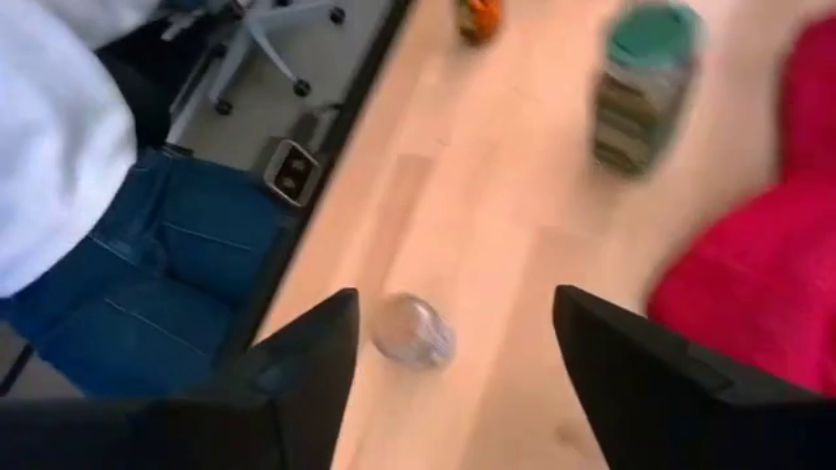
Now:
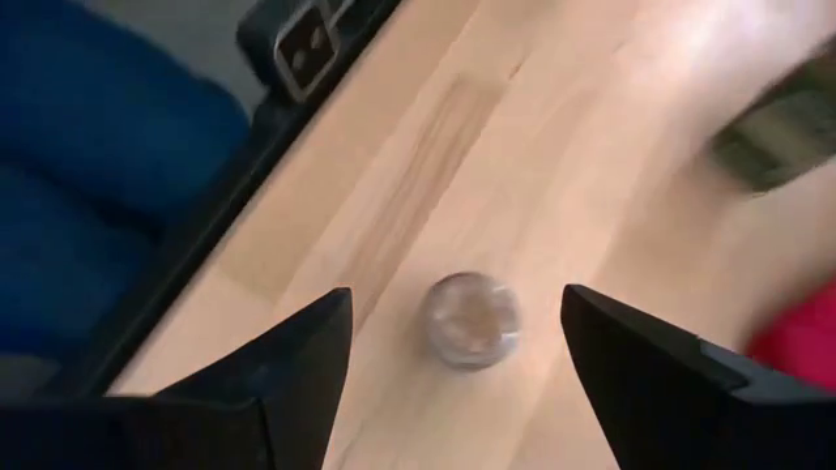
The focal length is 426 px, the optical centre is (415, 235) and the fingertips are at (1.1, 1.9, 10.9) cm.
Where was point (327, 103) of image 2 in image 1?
[319, 202]
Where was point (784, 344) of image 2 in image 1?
[665, 297]
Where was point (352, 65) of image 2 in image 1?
[331, 172]
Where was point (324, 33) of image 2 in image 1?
[305, 159]
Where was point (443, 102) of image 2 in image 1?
[395, 181]
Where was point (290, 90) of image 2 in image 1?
[289, 202]
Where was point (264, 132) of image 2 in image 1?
[281, 232]
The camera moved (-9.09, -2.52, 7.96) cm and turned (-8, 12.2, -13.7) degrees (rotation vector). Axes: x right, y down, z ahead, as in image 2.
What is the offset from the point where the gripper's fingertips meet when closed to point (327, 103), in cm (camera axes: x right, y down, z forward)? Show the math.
Same point in image 1: (319, 202)
Lens distortion: small
Without the rotation = (319, 202) rotated by (8, -12.2, 13.7) degrees = (234, 101)
Parallax in x = 234 − 327 = -93 px
Pixels from centre = 234 − 415 = -181 px
Depth = (focal length × move right − pixels from centre × move ahead) ÷ parallax = (426 × (-9.09) − (-181) × 7.96) ÷ (-93) = (-3872.34 − (-1440.76)) ÷ (-93) = -2431.58 ÷ (-93) = 26.1 cm
Right of the camera = (x − centre x) × depth ÷ focal length = (327 − 415) × 26.1 ÷ 426 = -5.4 cm
Down from the camera = (y − centre y) × depth ÷ focal length = (103 − 235) × 26.1 ÷ 426 = -8.1 cm
From the fingertips = (right, down, depth) − fingertips = (-5.4, -8.1, 26.1) − (1.1, 1.9, 10.9) = (-6.5, -10.0, 15.2) cm
Would closing now pinch that exact spot? no
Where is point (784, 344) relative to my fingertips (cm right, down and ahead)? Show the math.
Same point in image 1: (665, 297)
Lens distortion: small
Without the rotation = (665, 297) rotated by (8, -12.2, 13.7) degrees = (540, 276)
Parallax in x = 540 − 784 = -244 px
Pixels from centre = 540 − 415 = 125 px
Depth = (focal length × move right − pixels from centre × move ahead) ÷ parallax = (426 × (-9.09) − 125 × 7.96) ÷ (-244) = (-3872.34 − 995) ÷ (-244) = -4867.34 ÷ (-244) = 19.9 cm
Right of the camera ≈ 17.5 cm
Down from the camera ≈ 5.2 cm
From the fingertips = (right, down, depth) − fingertips = (17.5, 5.2, 19.9) − (1.1, 1.9, 10.9) = (16.4, 3.3, 9.0) cm
Would closing now pinch that exact spot? no
